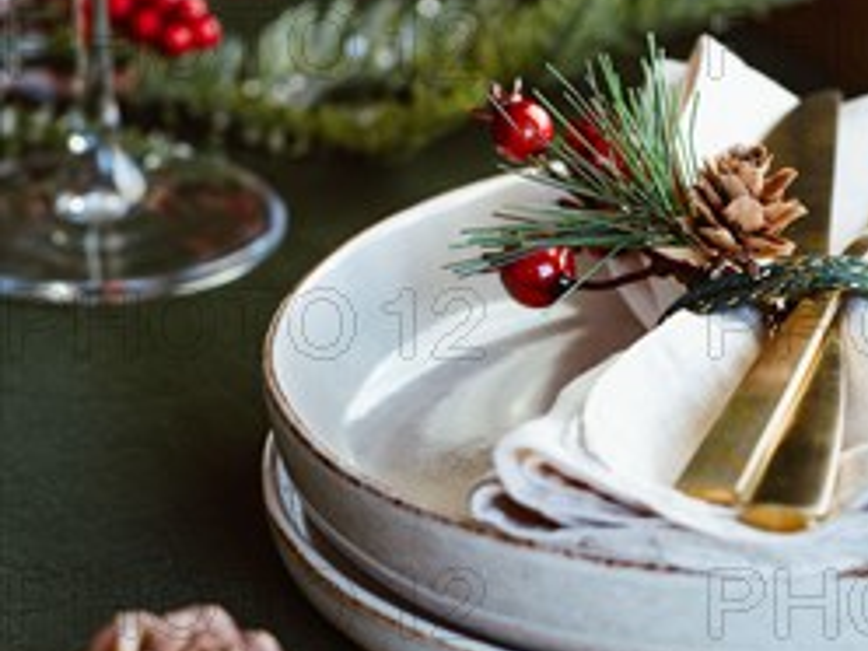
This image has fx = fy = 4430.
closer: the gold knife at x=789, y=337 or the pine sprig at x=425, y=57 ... gold knife
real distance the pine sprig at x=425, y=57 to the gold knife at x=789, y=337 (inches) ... 13
